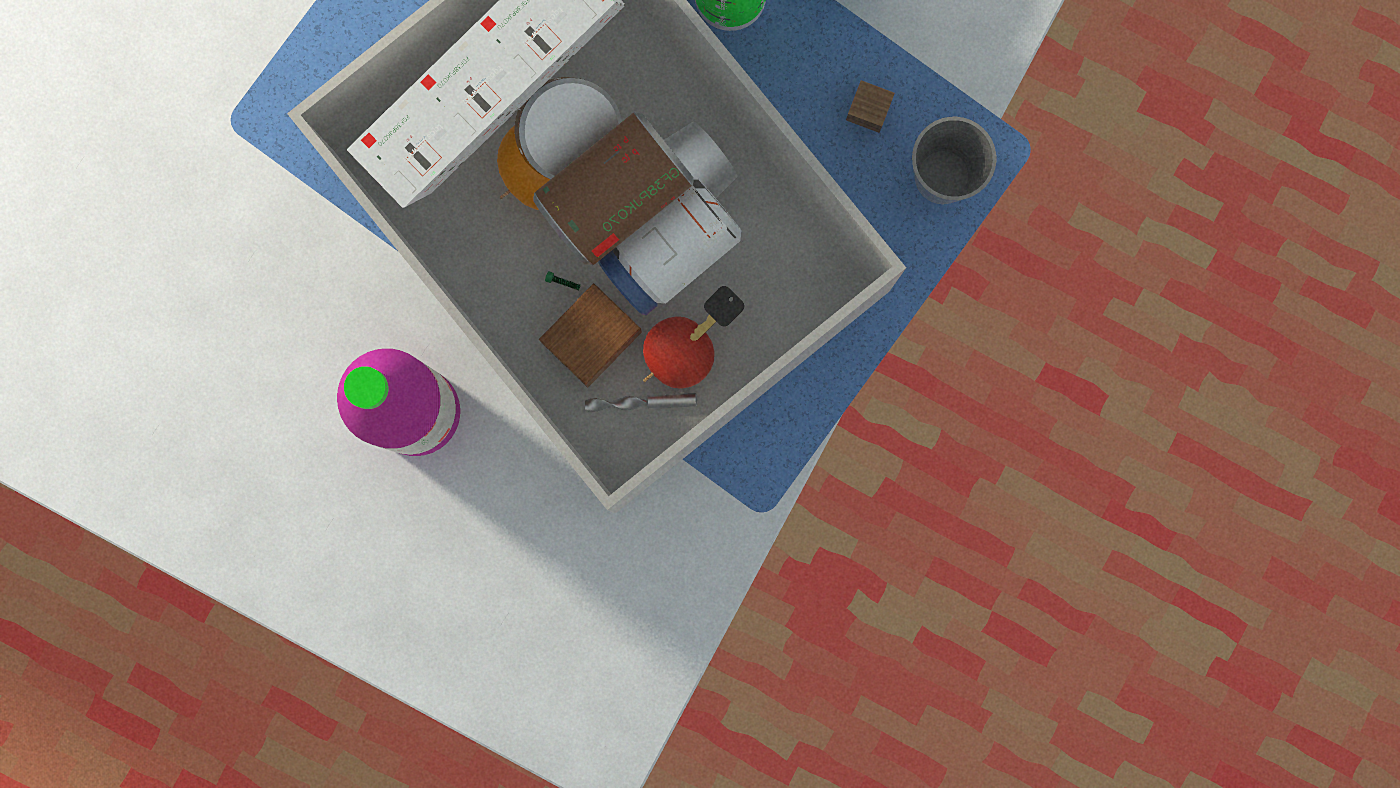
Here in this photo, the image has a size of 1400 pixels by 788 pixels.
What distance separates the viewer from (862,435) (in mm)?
2894

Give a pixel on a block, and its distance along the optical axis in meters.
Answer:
(870,106), 1.981 meters

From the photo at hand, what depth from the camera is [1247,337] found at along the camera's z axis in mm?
2901

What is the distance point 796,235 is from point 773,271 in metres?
0.037

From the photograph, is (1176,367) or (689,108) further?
(1176,367)

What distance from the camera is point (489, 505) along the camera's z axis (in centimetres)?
199.0

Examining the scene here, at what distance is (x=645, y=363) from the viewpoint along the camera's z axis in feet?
6.544

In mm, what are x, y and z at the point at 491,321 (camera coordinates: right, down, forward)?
(-177, -62, 1997)

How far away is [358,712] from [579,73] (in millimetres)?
1133

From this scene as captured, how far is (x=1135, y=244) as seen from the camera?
2909mm

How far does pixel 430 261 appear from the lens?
6.564 feet

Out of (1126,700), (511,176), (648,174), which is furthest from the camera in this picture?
(1126,700)

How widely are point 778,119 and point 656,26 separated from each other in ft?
0.735

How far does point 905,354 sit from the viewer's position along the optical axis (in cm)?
290.1

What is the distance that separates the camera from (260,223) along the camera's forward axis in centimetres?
200.7

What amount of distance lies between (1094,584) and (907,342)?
375 millimetres

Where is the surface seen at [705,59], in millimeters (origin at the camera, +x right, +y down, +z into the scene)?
(5, -274, 1923)

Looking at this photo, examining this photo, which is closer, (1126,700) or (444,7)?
(444,7)

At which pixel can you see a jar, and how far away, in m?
(671,249), 1.863 m
